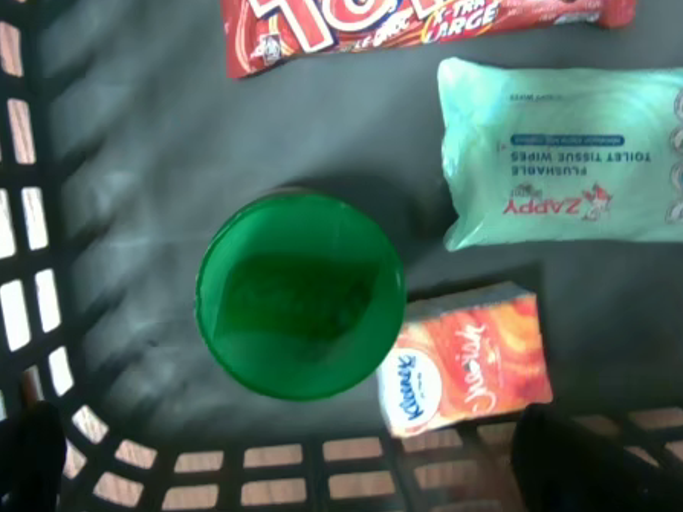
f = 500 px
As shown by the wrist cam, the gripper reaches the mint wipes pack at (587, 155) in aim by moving up.
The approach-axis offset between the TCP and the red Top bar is 16.4 cm.
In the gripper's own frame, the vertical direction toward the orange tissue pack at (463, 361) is down.
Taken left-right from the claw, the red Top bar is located 5.8 cm right.
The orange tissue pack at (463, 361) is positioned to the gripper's right.
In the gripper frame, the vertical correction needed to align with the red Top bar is 7.1 cm up.
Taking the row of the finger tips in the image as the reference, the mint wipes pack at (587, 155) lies above it.
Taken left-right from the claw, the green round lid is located 0.6 cm right.
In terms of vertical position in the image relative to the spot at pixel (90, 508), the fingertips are further up.
